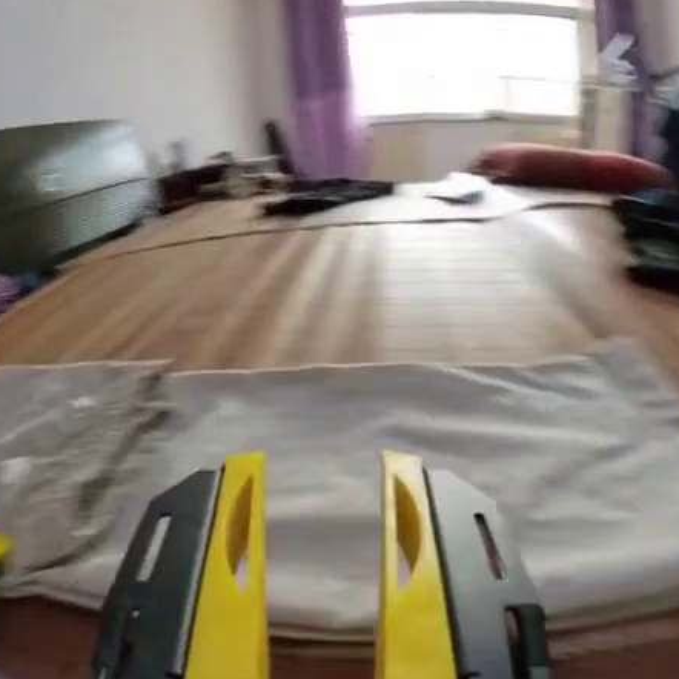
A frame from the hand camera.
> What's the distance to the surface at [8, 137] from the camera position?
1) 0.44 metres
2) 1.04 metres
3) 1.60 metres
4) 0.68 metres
3
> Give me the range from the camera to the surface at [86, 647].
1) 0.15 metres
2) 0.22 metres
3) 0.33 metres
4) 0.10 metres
2
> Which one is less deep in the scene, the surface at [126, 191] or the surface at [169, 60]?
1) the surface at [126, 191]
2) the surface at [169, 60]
1
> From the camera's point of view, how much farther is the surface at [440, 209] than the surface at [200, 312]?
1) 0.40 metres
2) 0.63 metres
2
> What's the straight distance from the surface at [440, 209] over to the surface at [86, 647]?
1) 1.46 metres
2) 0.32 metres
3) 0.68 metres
1
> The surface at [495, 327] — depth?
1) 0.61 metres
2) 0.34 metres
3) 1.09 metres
1
